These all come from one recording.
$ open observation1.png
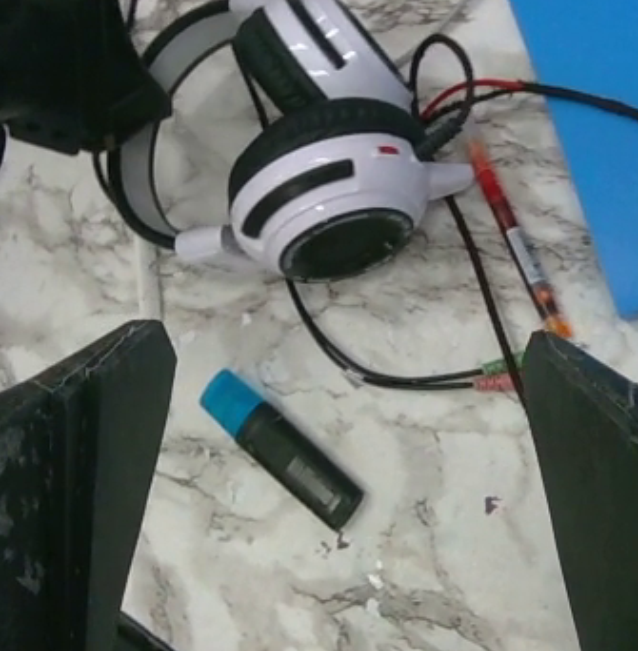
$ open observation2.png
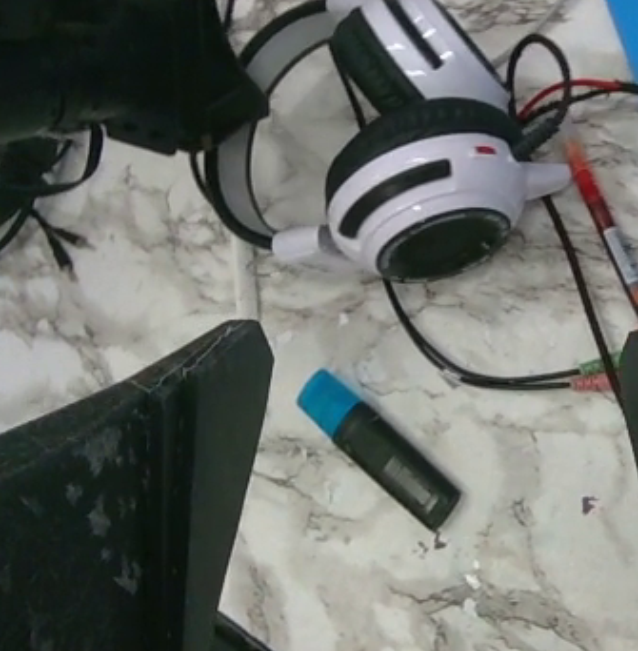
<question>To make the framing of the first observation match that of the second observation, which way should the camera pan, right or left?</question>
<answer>left</answer>
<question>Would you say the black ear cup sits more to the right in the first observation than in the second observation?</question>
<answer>no</answer>
